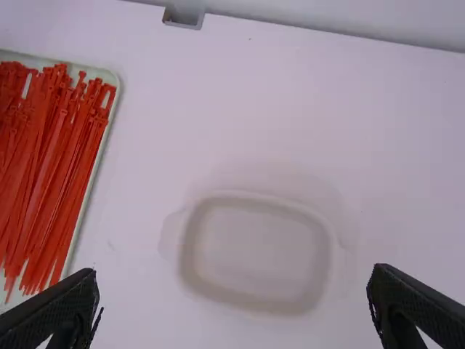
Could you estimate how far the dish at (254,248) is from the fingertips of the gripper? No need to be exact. 294 millimetres
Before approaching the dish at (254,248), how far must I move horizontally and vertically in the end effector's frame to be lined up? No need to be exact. 27 millimetres to the right; 179 millimetres down
